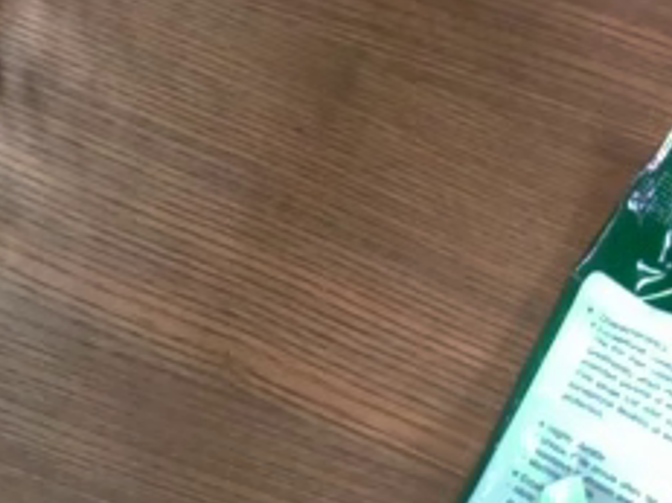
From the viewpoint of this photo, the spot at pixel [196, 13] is 27.5 centimetres away.
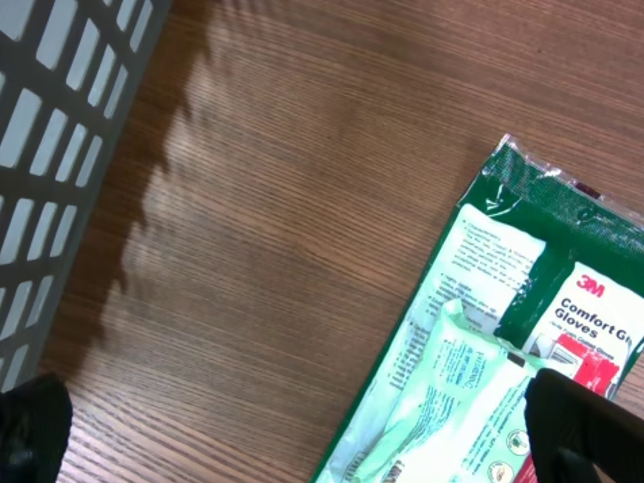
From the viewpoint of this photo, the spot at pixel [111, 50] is 18.9 centimetres away.
